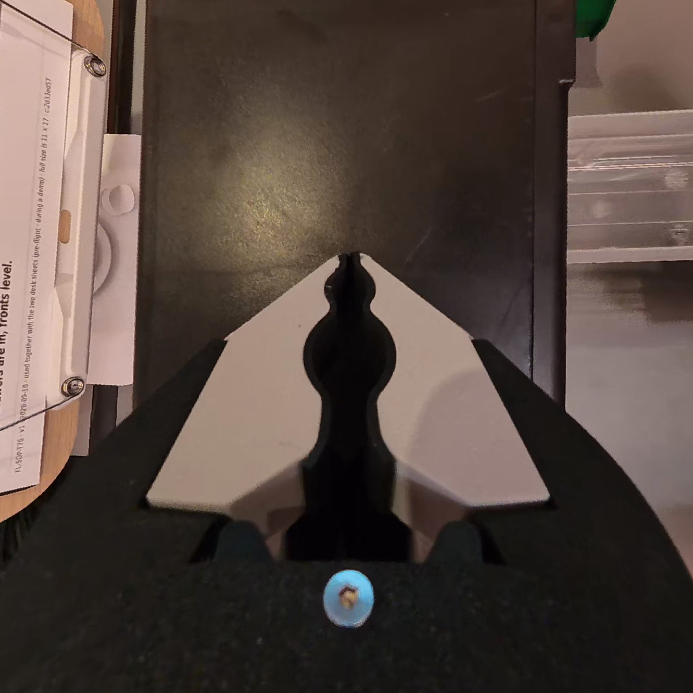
In this image, the depth of the black drawer cabinet seen at column 342, row 131 is roughly 147 millimeters.
Of the point at column 521, row 63 and the point at column 106, row 401, the camera is closer to the point at column 521, row 63.
Given the point at column 174, row 59 and the point at column 14, row 343, the farther one from the lens is the point at column 14, row 343.
The range from the camera to the point at column 83, row 490 is 69 millimeters.
Of the two, the point at column 645, row 210 and the point at column 405, row 538, the one nearest the camera is the point at column 405, row 538.
The direct distance between the point at column 521, row 63 and the black drawer cabinet seen at column 342, row 131 works out to 68 millimeters.
